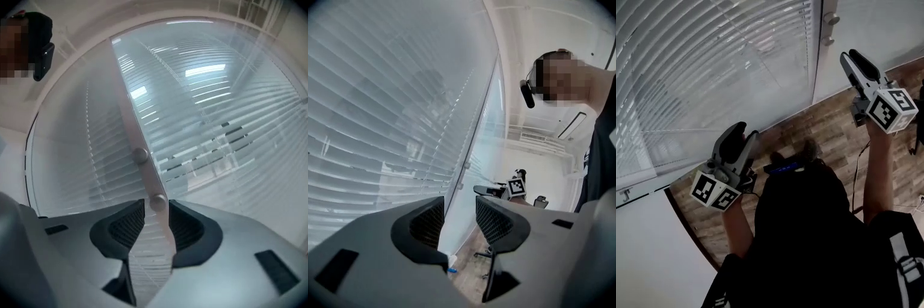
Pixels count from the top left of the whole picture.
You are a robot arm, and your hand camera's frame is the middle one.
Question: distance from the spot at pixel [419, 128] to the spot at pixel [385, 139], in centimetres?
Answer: 8.2 cm

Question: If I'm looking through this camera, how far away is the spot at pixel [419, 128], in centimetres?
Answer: 20.0 cm

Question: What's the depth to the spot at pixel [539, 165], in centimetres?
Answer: 299.0 cm

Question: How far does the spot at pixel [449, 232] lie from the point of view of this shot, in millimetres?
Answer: 489 mm

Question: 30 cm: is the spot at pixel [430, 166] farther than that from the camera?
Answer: No

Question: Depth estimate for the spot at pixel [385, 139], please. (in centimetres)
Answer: 13.9 cm

